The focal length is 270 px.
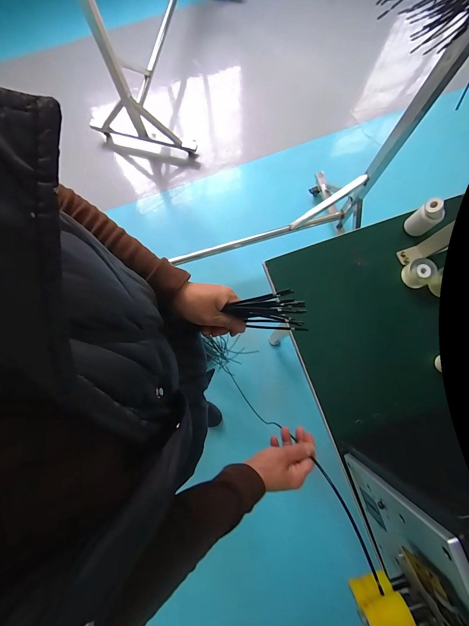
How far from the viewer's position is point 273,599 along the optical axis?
3.955 ft

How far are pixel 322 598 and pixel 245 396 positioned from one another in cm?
92.7

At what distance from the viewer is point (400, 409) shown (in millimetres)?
488

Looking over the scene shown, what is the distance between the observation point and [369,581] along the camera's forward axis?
1.145 feet

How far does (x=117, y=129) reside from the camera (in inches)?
54.87

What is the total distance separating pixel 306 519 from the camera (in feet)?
4.634

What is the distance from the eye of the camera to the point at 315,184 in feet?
4.455

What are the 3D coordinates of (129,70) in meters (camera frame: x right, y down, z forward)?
(-0.460, -1.061, 1.204)

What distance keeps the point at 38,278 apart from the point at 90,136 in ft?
5.874

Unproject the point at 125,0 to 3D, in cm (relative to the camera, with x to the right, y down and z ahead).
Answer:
(-71.9, -205.3, 180.8)

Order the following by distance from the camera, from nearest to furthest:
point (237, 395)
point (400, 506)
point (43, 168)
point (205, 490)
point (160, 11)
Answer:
point (43, 168)
point (400, 506)
point (205, 490)
point (237, 395)
point (160, 11)

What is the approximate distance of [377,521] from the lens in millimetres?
389

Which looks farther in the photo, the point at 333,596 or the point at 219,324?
the point at 333,596

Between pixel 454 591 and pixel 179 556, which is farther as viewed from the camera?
pixel 179 556

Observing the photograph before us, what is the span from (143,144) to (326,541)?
2.192 m

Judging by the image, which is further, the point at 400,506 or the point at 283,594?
the point at 283,594

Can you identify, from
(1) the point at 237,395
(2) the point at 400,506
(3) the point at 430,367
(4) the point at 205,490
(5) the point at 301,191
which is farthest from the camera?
(5) the point at 301,191

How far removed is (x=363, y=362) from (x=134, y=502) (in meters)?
0.487

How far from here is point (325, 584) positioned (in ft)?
3.930

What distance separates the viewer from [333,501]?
139.9 centimetres

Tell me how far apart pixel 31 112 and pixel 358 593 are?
1.748ft

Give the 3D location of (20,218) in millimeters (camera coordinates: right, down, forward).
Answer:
(-71, -32, 92)

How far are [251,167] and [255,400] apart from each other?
3.762 ft
